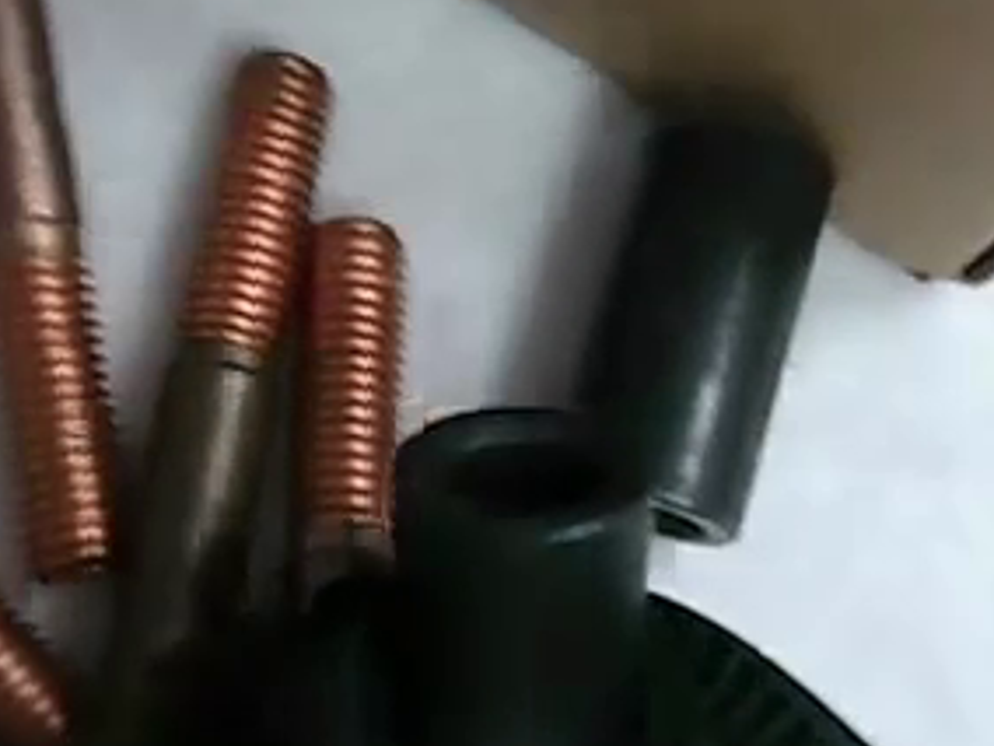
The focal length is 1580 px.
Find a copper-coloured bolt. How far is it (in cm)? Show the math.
Pixel: (211, 415)
Edge pixels: (170, 649), (285, 54)
Size in the image = √((285 - 170)² + (649 - 54)²) = 606 px
Real size ≈ 5.3 cm
Distance = focal length × real size / size in the image = 1580 × 5.3 / 606 = 13.8 cm
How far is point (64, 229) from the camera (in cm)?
13.6
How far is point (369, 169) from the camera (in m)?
0.147
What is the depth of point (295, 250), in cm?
14.1
